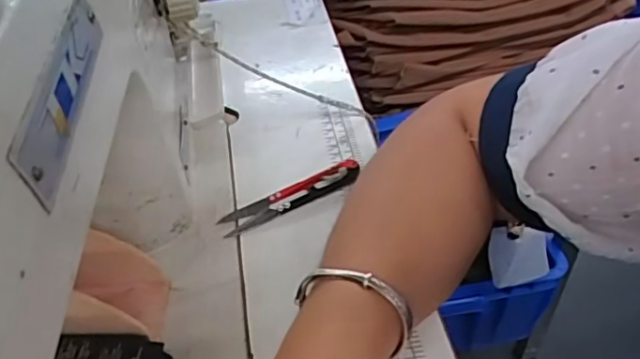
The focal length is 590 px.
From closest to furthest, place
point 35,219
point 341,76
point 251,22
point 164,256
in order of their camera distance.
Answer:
point 35,219 → point 164,256 → point 341,76 → point 251,22

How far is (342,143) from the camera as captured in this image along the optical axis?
1.511 ft

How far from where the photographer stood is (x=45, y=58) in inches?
7.61

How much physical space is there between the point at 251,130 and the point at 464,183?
197 mm

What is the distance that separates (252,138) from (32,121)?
30.0 cm

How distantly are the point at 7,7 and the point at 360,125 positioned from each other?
0.328 metres

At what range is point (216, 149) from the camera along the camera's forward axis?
46.1 centimetres

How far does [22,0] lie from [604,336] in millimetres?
1066

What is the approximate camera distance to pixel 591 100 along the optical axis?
30.7cm

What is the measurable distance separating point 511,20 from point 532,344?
0.664 m

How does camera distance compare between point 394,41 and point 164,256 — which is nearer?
point 164,256

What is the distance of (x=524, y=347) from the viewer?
3.560ft

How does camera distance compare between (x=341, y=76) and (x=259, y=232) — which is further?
(x=341, y=76)

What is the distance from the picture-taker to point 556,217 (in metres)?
0.322

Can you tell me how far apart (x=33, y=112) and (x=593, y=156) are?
0.262 m

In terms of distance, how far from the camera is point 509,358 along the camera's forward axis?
1.099 metres

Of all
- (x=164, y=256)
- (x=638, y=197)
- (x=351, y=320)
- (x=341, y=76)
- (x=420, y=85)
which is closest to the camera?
(x=351, y=320)

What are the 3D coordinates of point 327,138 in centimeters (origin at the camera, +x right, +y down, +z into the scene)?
(0.6, -3.2, 46.6)

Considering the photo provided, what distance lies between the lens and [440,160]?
1.147 ft

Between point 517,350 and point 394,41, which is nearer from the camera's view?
point 394,41

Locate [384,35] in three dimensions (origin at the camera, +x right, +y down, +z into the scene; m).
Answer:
(0.066, -0.150, 0.630)

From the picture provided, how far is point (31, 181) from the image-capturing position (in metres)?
0.164

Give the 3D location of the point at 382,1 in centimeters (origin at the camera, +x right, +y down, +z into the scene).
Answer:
(6.3, -18.2, 62.0)
